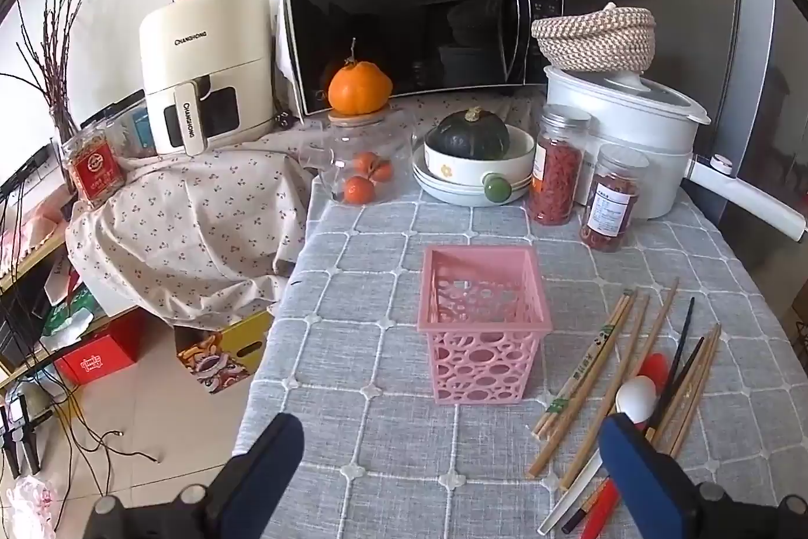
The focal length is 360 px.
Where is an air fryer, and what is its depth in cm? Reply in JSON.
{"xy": [206, 66], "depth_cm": 34.2}
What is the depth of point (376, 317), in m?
0.34
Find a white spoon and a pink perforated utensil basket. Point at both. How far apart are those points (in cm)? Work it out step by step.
White spoon: pixel (635, 399), depth ~ 25.3 cm
Pink perforated utensil basket: pixel (485, 329), depth ~ 20.3 cm
Offset in the image plane ~ 14.1 cm
Depth offset = 25.3 - 20.3 = 5.0 cm
Total distance = sqrt(offset in the image plane**2 + depth offset**2) = sqrt(14.1**2 + 5.0**2) = 15.0 cm
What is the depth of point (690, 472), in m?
0.22
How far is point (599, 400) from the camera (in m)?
0.27
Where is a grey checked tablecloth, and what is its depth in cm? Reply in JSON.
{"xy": [408, 510], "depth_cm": 21.9}
